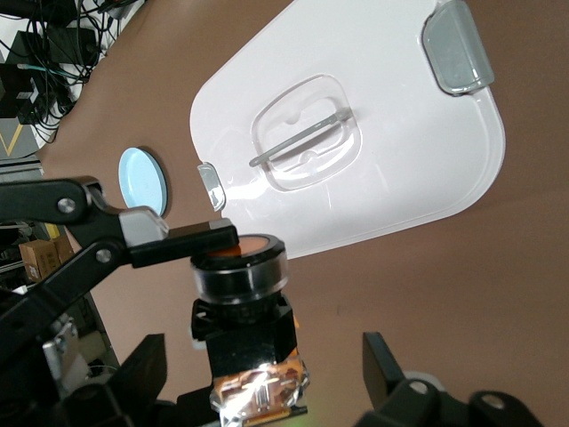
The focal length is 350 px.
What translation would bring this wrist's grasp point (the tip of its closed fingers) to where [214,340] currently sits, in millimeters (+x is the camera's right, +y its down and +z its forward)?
(-27, 6, 16)

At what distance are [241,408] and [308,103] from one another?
0.27 m

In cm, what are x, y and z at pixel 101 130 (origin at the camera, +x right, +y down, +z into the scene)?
(-48.5, -22.2, 89.7)

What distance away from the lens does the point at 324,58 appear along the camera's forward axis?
0.32m

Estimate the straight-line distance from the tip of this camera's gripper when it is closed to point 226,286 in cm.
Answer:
3.3

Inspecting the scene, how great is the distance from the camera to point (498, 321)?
0.42 metres

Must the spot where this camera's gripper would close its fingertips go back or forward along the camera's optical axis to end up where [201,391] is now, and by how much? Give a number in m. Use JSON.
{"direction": "forward", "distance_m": 0.051}

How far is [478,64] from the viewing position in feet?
0.80

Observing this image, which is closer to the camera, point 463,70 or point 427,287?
point 463,70

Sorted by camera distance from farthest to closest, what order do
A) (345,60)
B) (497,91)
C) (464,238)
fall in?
(464,238)
(497,91)
(345,60)

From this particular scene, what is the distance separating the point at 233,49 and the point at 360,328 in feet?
1.65

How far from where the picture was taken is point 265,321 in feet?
0.60

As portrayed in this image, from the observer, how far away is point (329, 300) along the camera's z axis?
573 mm

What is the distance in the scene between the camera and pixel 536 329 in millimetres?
400

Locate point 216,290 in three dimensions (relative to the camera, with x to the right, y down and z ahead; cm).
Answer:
(-3.6, 3.9, 17.8)

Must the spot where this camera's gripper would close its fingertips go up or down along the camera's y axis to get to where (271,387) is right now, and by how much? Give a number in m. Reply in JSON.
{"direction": "down", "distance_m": 0.035}

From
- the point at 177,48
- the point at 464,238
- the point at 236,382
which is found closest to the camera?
the point at 236,382

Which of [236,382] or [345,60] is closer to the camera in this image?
[236,382]

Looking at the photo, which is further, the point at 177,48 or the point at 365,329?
the point at 177,48

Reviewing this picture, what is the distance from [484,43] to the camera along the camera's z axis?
36.4cm

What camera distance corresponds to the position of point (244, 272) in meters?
0.18

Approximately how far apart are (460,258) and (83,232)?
417 mm

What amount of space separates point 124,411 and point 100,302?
127.8cm

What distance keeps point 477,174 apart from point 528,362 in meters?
0.29

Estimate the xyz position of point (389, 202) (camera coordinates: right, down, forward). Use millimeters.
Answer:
(94, -11, 314)

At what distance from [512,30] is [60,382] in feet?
1.56

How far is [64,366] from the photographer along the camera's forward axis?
17.6cm
